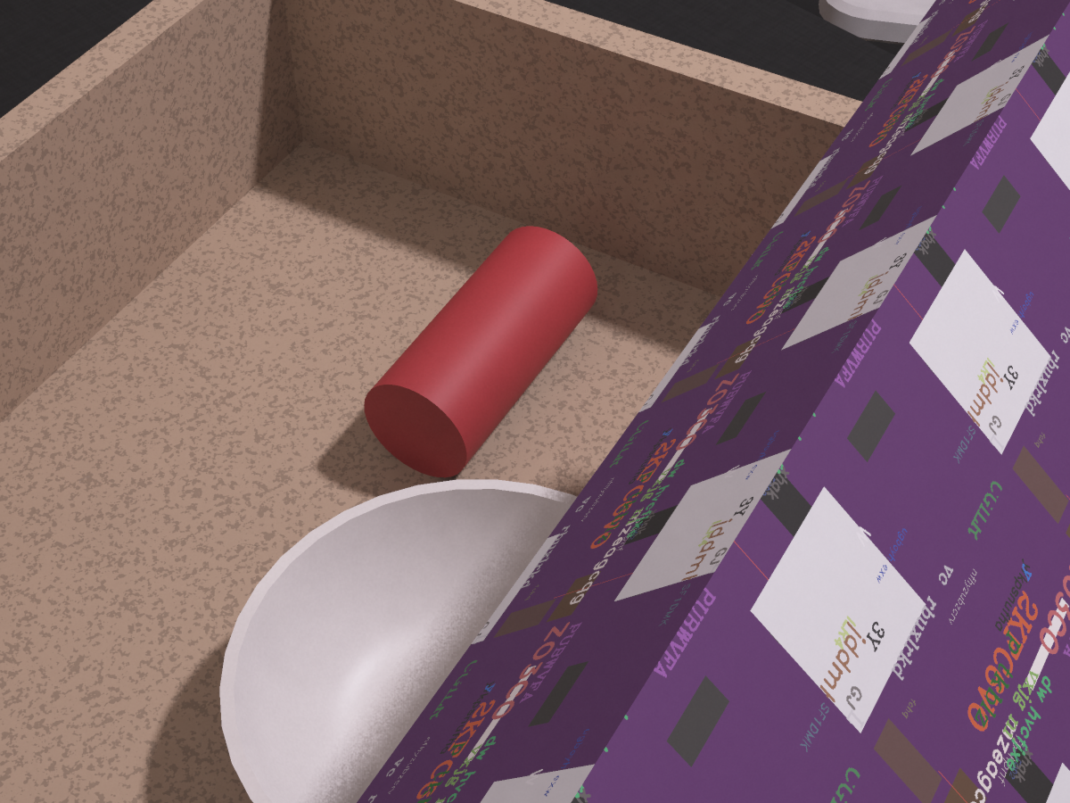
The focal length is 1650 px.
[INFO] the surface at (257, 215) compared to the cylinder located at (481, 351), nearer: cylinder located at (481, 351)
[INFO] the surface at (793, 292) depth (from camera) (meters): 0.255
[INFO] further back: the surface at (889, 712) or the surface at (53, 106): surface at (53, 106)
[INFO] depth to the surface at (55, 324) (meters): 0.452
